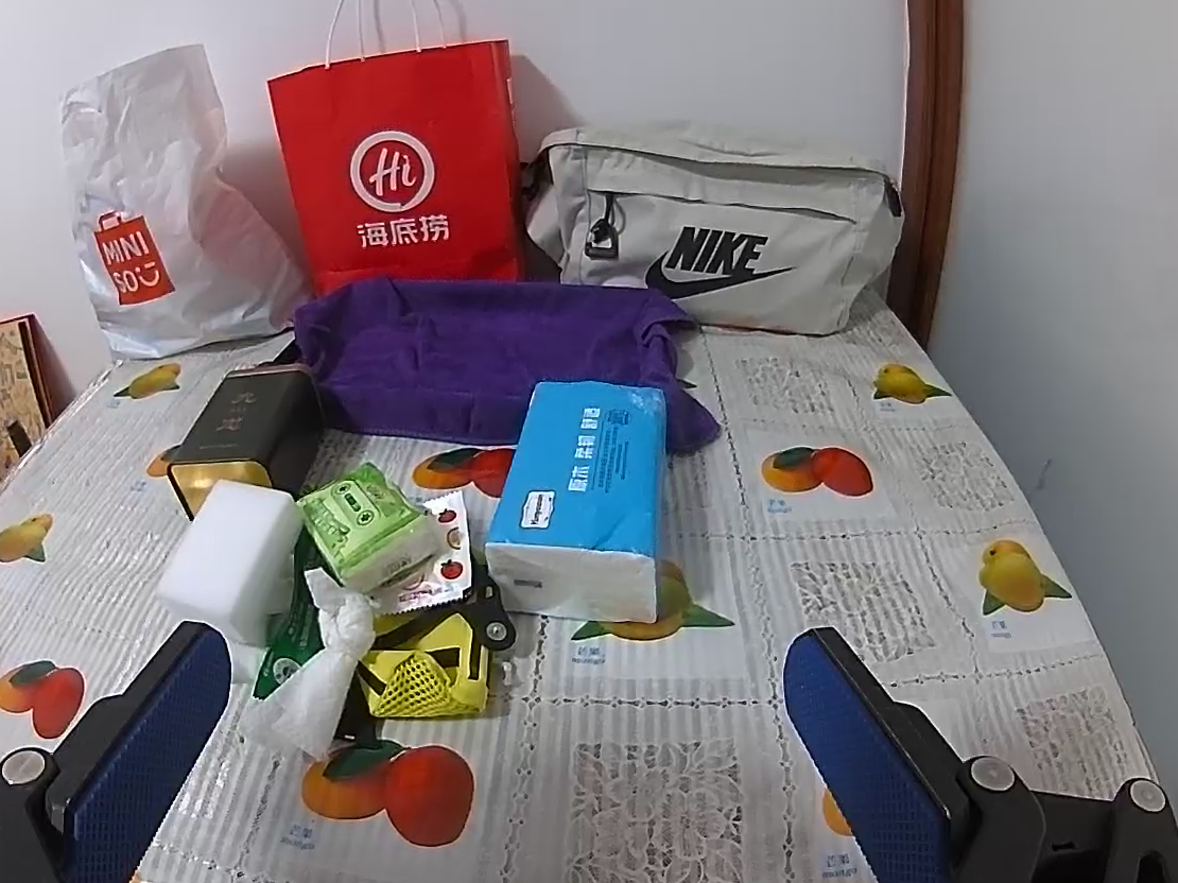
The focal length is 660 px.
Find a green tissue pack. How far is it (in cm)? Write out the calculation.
Location: (369, 529)
Edges: (322, 557), (415, 504)
Apparent size = sqrt((415 - 322)^2 + (557 - 504)^2) = 107 px
Actual size: about 5.6 cm
Depth = focal length * actual size / apparent size = 660 * 5.6 / 107 = 34.5 cm
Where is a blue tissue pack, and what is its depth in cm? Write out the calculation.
Location: (584, 495)
Edges: (501, 495), (661, 506)
Apparent size = sqrt((661 - 501)^2 + (506 - 495)^2) = 160 px
Actual size: about 8.7 cm
Depth = focal length * actual size / apparent size = 660 * 8.7 / 160 = 35.9 cm
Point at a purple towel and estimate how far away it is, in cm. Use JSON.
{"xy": [484, 357], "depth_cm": 58.8}
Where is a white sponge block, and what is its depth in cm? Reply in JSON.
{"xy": [231, 557], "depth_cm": 30.7}
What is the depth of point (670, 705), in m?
0.301
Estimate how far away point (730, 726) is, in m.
0.286
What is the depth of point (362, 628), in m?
0.306
